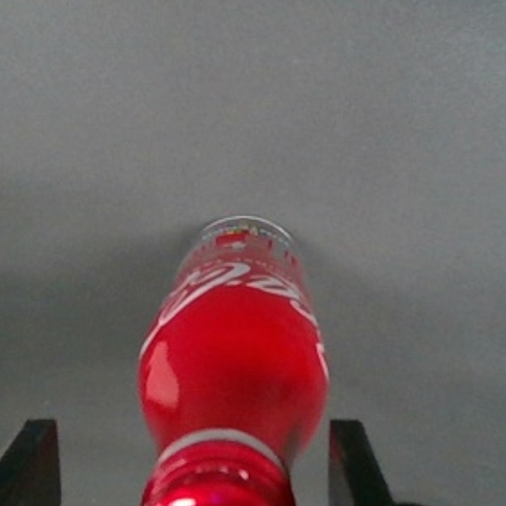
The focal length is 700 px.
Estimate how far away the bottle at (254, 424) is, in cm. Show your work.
Actual span: about 4.2 cm
Edges: (146, 423), (317, 425)
Span in the image = sqrt((317 - 146)^2 + (425 - 423)^2) = 171 px
Distance = focal length * actual span / span in the image = 700 * 4.2 / 171 = 17.2 cm
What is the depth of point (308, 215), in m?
0.294
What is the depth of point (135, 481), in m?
0.316
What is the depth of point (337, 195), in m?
0.292
